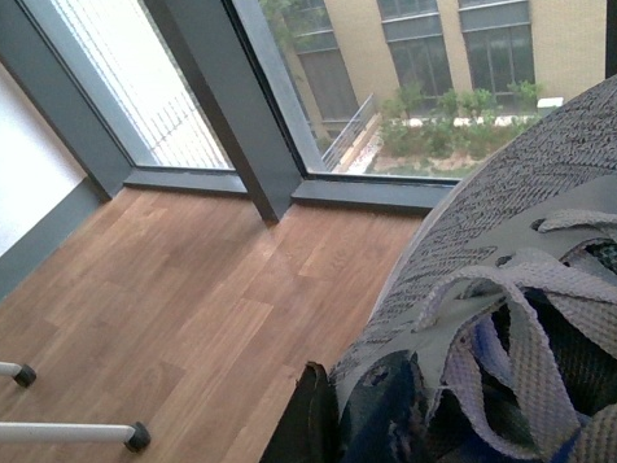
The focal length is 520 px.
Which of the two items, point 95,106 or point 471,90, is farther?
point 95,106

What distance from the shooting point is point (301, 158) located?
1.458 metres

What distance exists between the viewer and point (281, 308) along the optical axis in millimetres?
1176

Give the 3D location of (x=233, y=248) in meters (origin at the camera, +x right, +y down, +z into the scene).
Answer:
(-0.207, 0.048, 1.426)

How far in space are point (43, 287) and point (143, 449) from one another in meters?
0.886

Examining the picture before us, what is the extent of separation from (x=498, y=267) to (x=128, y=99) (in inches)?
76.50

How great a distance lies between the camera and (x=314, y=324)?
1.100 metres

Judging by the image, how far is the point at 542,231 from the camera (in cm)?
10.8

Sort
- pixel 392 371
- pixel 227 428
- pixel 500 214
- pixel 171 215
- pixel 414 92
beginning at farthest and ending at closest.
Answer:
pixel 171 215, pixel 414 92, pixel 227 428, pixel 500 214, pixel 392 371

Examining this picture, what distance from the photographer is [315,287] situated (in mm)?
1191

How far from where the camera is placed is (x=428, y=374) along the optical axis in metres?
0.080

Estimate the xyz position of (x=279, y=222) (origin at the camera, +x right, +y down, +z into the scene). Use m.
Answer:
(-0.082, -0.024, 1.449)

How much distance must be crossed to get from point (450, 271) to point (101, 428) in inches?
39.42

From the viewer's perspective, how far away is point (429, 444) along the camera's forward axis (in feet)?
0.278

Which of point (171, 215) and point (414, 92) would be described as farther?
point (171, 215)

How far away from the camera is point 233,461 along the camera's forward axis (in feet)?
2.995

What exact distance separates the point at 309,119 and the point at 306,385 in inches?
54.11

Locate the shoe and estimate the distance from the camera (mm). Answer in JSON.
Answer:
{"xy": [543, 275], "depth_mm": 92}
